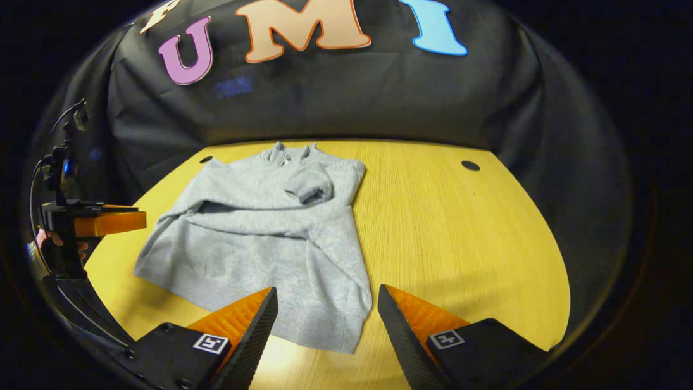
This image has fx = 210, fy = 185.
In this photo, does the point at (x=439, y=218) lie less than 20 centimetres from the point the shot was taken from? no
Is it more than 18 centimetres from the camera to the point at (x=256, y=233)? yes
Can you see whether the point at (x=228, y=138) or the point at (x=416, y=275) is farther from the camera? That's the point at (x=228, y=138).
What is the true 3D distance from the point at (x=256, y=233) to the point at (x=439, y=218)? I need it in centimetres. Around 29.9 centimetres, point to point.
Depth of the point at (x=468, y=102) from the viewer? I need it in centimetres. 48.4 centimetres, roughly.
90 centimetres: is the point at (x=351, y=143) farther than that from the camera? no
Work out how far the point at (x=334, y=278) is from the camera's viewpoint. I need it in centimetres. About 23.0 centimetres.
